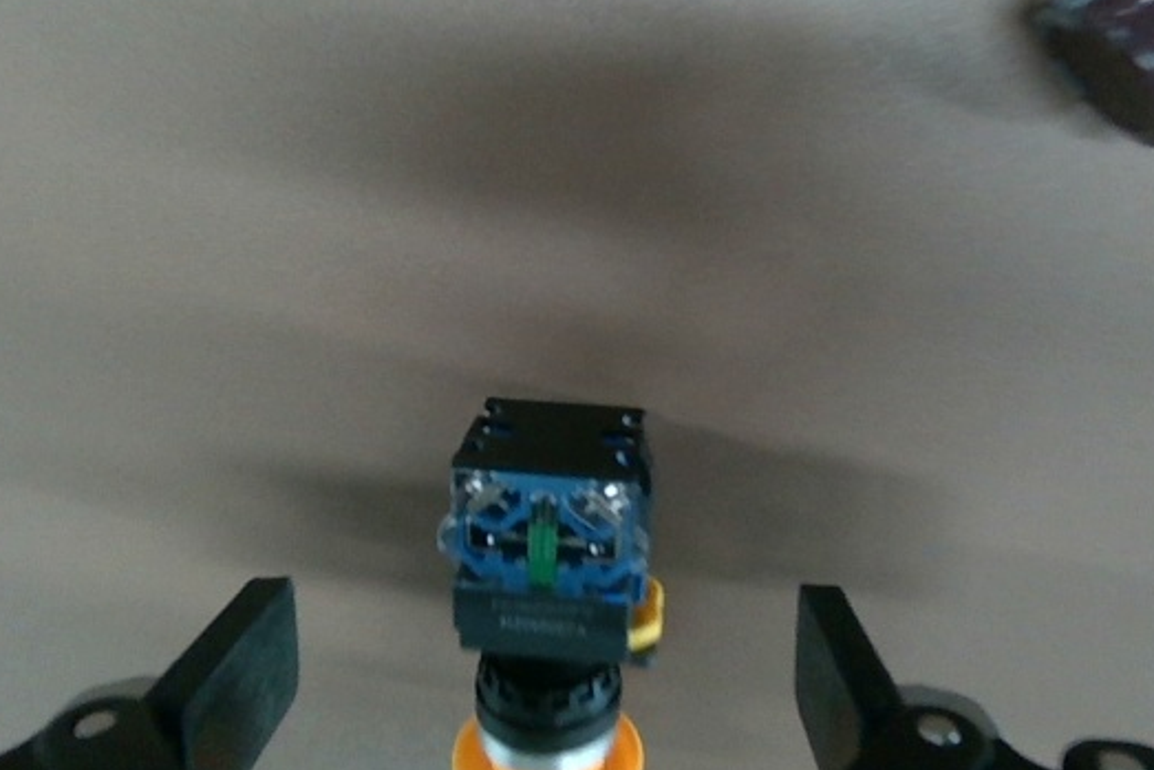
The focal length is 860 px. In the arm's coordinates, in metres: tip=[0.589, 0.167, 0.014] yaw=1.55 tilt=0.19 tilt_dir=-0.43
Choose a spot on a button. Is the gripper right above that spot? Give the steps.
Button: pixel (546, 587)
Going straight down, the gripper lands at: (553, 603)
Error right in the picture ≈ 0.000 m
Error up in the picture ≈ 0.011 m
Picture right, in the arm's axes = (cos(yaw), sin(yaw)) = (cos(1.55), sin(1.55)) = (0.021, 1.000)
Picture up, in the arm's axes = (-sin(yaw), cos(yaw)) = (-1.000, 0.021)
Move = error right × picture right + error up × picture up = 0.000 × (0.021, 1.000) + 0.011 × (-1.000, 0.021) = (-0.011, 0.000) m
Target = tip + move = (0.589, 0.167) + (-0.011, 0.000) = (0.578, 0.167) m
Distance to move = √((-0.011)² + 0.000²) = 0.011 m
Lined up (within 0.02 m)? 0.011 < 0.02, so yes
